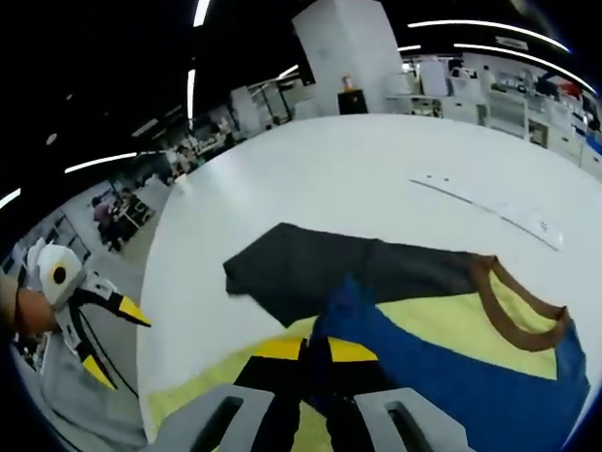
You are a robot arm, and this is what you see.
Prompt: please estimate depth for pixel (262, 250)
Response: about 11.4 in

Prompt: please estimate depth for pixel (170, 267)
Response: about 14.6 in

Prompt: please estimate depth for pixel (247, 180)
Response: about 23.8 in

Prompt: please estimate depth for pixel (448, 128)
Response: about 19.4 in

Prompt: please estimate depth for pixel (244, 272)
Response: about 10.4 in

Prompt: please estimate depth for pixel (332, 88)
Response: about 100.6 in

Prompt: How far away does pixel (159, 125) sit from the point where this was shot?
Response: about 152.6 in

